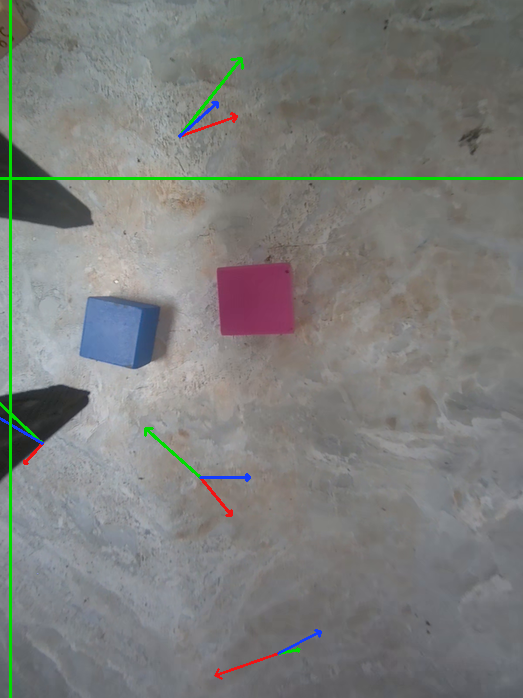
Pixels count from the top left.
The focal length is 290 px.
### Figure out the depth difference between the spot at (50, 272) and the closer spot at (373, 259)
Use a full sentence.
Along the optical axis, the spot at (50, 272) lies beyond the spot at (373, 259) by 2.5 cm.

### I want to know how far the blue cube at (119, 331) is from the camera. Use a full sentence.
The image puts the blue cube at (119, 331) at a depth of 13.5 cm.

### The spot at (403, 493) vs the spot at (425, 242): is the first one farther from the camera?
yes

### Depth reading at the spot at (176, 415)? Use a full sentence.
The camera sees the spot at (176, 415) at a depth of 15.5 cm.

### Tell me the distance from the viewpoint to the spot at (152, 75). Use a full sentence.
The camera sees the spot at (152, 75) at a depth of 12.5 cm.

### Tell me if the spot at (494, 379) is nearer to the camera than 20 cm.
yes

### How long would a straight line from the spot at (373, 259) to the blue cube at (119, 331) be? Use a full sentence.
The blue cube at (119, 331) lies at a distance from the spot at (373, 259) of about 11.3 cm.

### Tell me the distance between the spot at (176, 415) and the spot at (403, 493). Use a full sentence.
Measured point to point, the spot at (176, 415) and the spot at (403, 493) are 10.5 cm apart.

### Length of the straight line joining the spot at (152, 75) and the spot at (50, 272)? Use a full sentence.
The Euclidean distance from the spot at (152, 75) to the spot at (50, 272) measures 11.2 cm.

